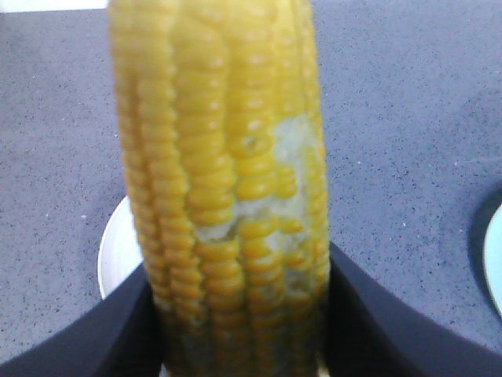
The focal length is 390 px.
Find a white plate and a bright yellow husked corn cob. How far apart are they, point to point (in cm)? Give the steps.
White plate: pixel (492, 258), depth ≈ 38.4 cm
Bright yellow husked corn cob: pixel (216, 88), depth ≈ 7.1 cm
Gap in the image plane ≈ 26.9 cm
Depth gap = 38.4 − 7.1 = 31.3 cm
Total distance = √(gap in the image plane² + depth gap²) = √(26.9² + 31.3²) = 41.3 cm
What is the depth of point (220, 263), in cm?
8.2
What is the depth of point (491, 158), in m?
0.453
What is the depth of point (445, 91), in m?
0.494
